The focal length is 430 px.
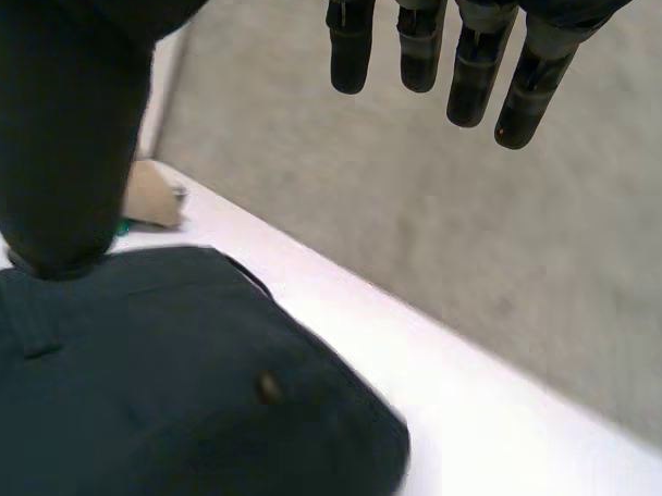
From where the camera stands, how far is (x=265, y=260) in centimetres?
63.2

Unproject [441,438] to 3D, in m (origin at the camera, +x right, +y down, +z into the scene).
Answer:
(0.100, 0.173, 0.387)

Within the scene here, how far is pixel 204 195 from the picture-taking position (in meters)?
0.826

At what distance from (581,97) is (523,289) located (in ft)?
0.877

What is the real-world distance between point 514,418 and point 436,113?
1.413ft

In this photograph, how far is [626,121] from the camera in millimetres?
528

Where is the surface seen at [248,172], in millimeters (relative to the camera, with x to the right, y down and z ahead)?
(-159, -146, 829)

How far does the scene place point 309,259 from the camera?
0.717m

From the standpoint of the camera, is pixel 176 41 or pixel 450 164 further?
pixel 176 41

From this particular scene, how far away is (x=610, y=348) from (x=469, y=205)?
265 millimetres

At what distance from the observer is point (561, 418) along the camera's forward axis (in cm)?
52.1

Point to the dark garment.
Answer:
(152,399)

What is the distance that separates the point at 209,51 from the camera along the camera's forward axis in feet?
2.801

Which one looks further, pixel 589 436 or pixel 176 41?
pixel 176 41

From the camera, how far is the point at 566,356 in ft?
1.918

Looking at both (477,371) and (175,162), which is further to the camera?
(175,162)

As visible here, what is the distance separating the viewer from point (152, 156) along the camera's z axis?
94.5 centimetres

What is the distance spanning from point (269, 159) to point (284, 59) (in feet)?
0.592
